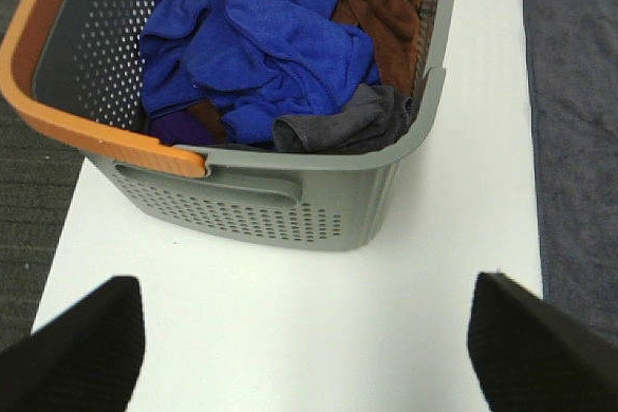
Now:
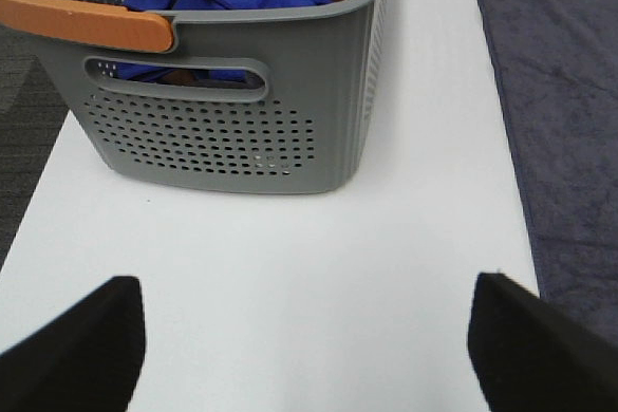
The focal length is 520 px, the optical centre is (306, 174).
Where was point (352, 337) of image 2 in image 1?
[363, 410]
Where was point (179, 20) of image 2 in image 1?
[212, 162]
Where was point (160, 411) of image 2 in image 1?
out of view
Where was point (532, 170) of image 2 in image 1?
[556, 240]
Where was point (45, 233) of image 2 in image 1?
[77, 274]
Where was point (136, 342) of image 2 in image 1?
on the gripper
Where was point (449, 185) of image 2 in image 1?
[470, 250]
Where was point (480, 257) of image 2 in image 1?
hidden
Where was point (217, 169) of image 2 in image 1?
[242, 231]
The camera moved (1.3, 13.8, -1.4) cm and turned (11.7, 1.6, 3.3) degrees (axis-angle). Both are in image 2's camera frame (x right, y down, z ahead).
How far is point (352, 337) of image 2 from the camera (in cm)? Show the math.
In image 1: (363, 410)
Lens distortion: small
Corrected for the turn = (363, 410) rotated by (-11.7, -1.6, -3.3) degrees = (373, 548)
Parallax in y = 548 - 337 = 211 px
Pixels from centre = 548 - 174 = 374 px
Depth = (focal length * move down - pixels from centre * move ahead) / parallax = (520 * 13.8 - 374 * (-1.4)) / 211 = (7176 - (-523.6)) / 211 = 7699.6 / 211 = 36.5 cm
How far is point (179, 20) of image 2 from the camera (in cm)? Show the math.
In image 1: (212, 162)
Lens distortion: small
Corrected for the turn = (212, 162) rotated by (-11.7, -1.6, -3.3) degrees = (198, 275)
Parallax in y = 275 - 20 = 255 px
Pixels from centre = 275 - 174 = 101 px
Depth = (focal length * move down - pixels from centre * move ahead) / parallax = (520 * 13.8 - 101 * (-1.4)) / 255 = (7176 - (-141.4)) / 255 = 7317.4 / 255 = 28.7 cm
